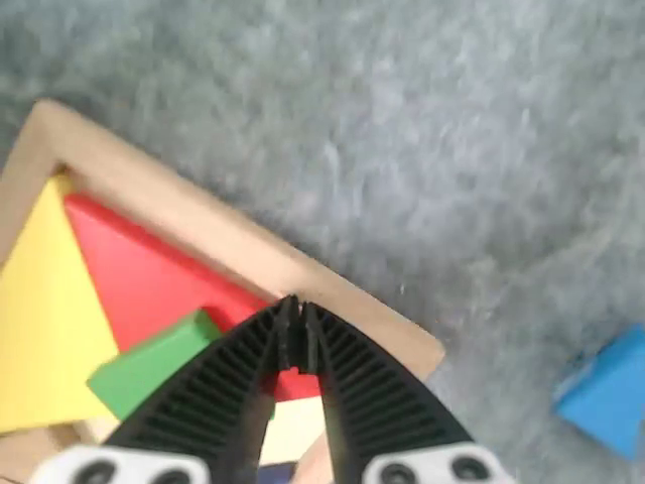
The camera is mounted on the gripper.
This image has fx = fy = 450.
Input: What's the camera's distance to pixel <428, 428>?
Output: Approximately 85 mm
Input: What's the camera's distance to pixel <69, 241>?
Output: Approximately 114 mm
Input: What's the camera's distance to pixel <183, 51>?
Output: Approximately 105 mm
Input: What's the camera's distance to pixel <376, 37>?
Output: Approximately 105 mm
Input: What's the camera's distance to pixel <14, 55>?
Output: Approximately 104 mm
Input: What's the camera's distance to pixel <353, 462>?
Output: Approximately 80 mm
Input: i need the depth for pixel <159, 261>
Output: Approximately 116 mm
